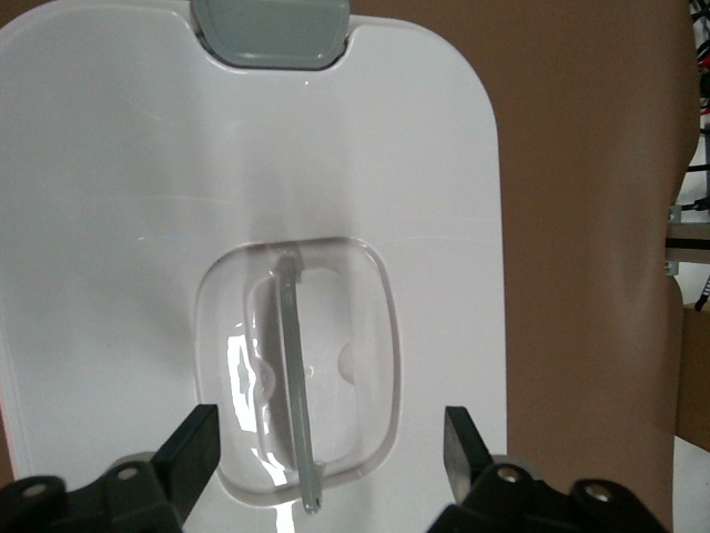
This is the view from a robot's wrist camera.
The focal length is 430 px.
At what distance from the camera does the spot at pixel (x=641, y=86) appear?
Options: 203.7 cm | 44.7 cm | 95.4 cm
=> 44.7 cm
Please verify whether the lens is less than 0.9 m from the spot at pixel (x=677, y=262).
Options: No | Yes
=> Yes
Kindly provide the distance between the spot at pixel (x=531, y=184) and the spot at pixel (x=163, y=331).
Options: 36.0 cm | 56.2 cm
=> 36.0 cm
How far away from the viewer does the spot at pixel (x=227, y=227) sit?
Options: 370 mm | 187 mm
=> 187 mm
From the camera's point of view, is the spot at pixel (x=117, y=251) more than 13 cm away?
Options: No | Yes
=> Yes
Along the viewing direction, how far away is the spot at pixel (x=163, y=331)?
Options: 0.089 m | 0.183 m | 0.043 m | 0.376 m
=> 0.183 m
